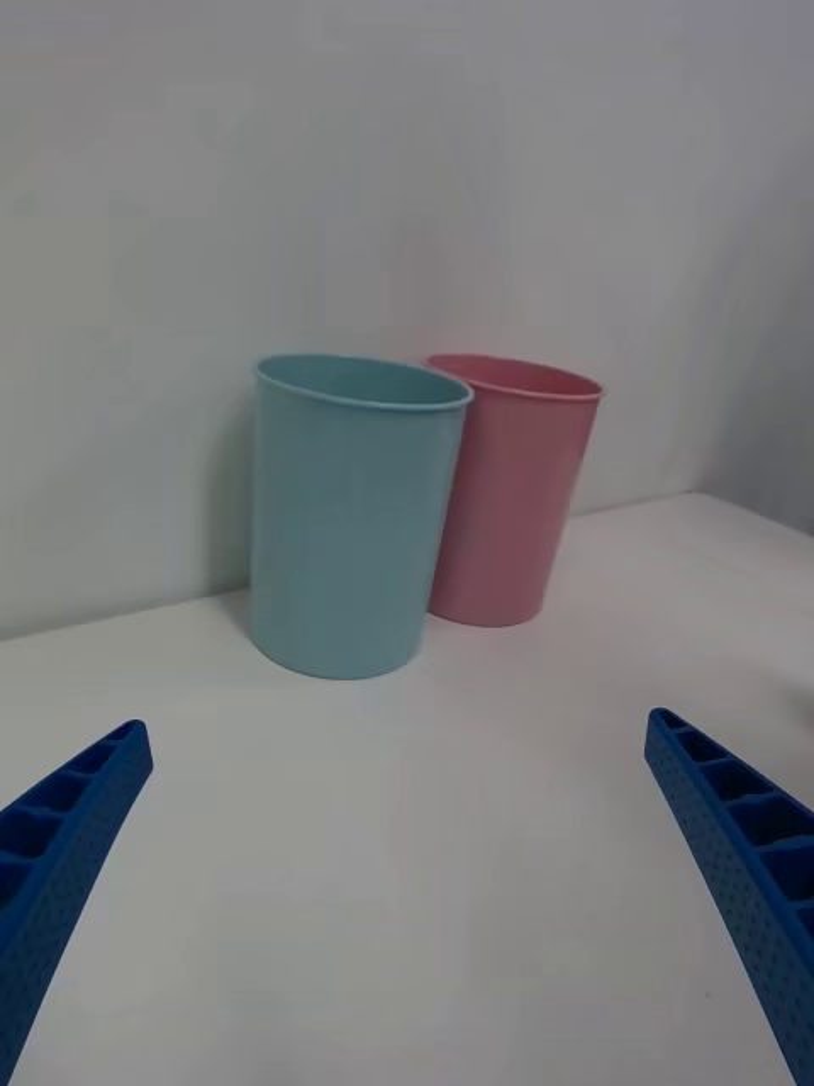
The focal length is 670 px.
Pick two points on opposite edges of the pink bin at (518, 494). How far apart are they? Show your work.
Physical span ≈ 25.9 cm
Edges: (513, 358), (513, 625)
Apparent span = 625 − 358 = 267 px
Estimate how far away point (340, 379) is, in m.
0.564
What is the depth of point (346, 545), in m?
0.464
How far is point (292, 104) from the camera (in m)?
0.482
